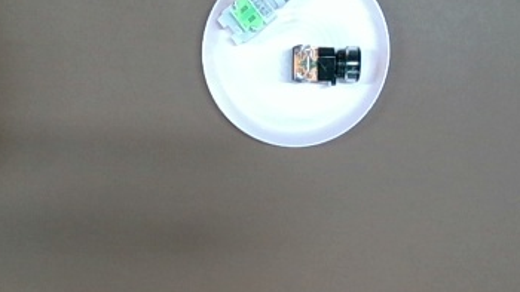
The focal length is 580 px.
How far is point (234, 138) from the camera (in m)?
0.602
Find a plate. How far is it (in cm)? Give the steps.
Pixel: (335, 12)
Endpoints: (202, 51), (388, 51)
Span in pixels = 388 - 202 = 186 px
True span ~ 18.4 cm
Distance from the camera = focal length * true span / span in pixels = 580 * 18.4 / 186 = 57.4 cm
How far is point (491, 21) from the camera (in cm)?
56.7
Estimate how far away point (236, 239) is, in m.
0.627
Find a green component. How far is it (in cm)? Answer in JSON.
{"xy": [245, 12], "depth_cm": 54.6}
